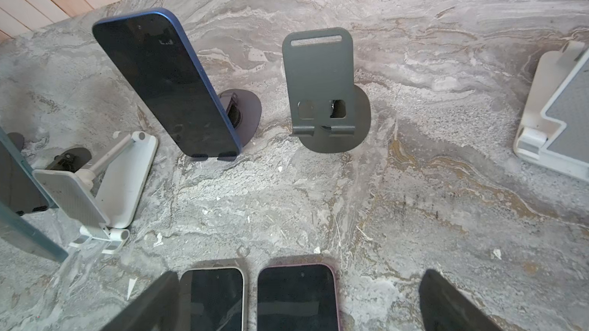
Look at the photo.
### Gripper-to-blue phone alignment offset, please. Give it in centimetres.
10.7 centimetres left; 2.8 centimetres up

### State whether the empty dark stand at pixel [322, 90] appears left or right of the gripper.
Right

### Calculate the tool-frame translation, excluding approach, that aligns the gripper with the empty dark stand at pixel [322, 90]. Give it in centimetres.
2.3 centimetres right; 2.5 centimetres up

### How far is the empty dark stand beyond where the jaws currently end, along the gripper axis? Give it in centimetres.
14.9 centimetres

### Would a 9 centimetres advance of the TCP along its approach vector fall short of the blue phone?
Yes

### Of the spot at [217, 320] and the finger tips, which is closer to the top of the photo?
The finger tips

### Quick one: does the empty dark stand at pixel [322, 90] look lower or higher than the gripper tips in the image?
Higher

